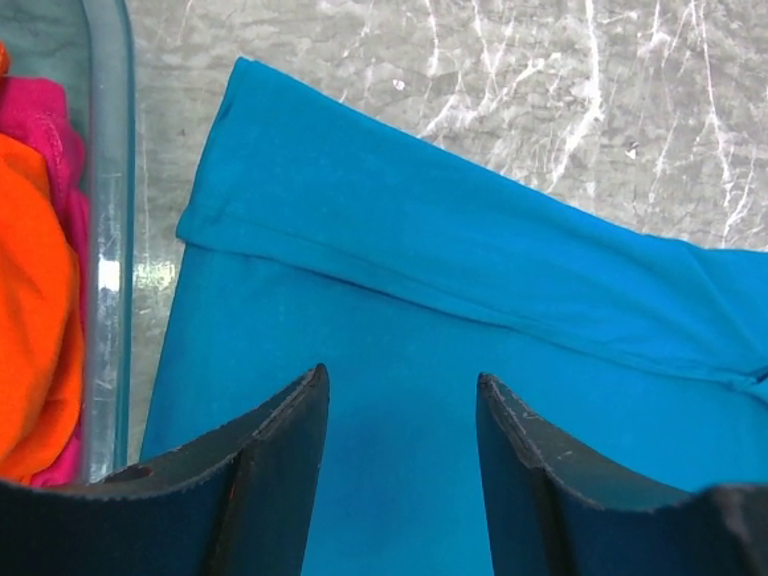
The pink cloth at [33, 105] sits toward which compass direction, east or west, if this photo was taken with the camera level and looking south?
east
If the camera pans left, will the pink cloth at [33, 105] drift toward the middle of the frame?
yes
